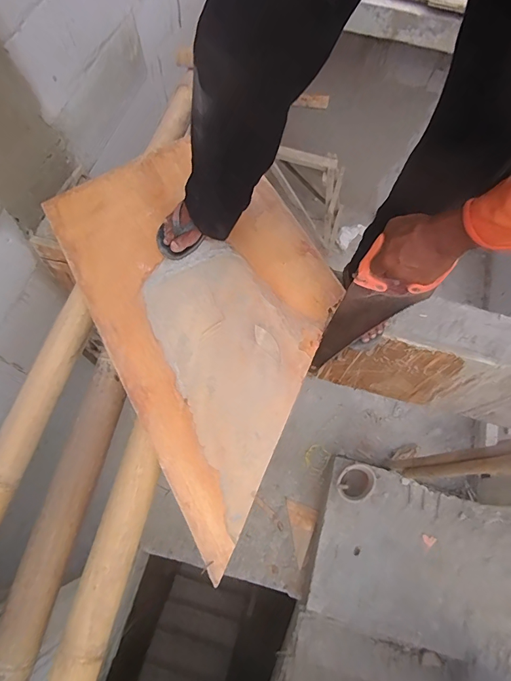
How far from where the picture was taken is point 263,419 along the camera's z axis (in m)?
0.75

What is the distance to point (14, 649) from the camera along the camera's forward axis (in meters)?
0.63

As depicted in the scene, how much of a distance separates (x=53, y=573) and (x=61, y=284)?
76.6 centimetres

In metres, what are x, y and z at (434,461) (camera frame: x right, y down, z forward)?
(1.030, 0.697, 2.203)

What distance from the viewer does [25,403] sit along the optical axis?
0.76m

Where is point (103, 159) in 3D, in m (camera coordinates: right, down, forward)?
(-0.479, -0.569, 1.200)

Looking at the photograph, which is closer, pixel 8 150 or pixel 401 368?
pixel 8 150

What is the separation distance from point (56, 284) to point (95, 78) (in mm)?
588

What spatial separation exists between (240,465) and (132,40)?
1.29m

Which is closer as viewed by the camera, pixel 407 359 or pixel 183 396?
pixel 183 396

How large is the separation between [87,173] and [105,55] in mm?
323

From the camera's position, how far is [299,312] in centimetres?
82.7

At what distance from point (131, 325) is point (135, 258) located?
0.551ft

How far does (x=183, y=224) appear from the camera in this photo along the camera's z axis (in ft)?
2.72

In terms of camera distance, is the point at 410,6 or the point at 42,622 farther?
the point at 410,6

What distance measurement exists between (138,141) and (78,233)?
0.66m

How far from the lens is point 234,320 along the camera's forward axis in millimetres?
810

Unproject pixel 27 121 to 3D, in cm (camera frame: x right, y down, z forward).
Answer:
(-52.2, -50.1, 87.3)

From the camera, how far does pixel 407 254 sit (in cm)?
48.6

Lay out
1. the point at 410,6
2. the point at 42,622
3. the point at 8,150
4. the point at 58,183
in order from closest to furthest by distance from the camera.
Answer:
1. the point at 42,622
2. the point at 8,150
3. the point at 58,183
4. the point at 410,6

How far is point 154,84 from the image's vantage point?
1374mm

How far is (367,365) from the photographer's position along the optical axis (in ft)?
3.49

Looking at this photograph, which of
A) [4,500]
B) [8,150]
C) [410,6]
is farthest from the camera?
[410,6]
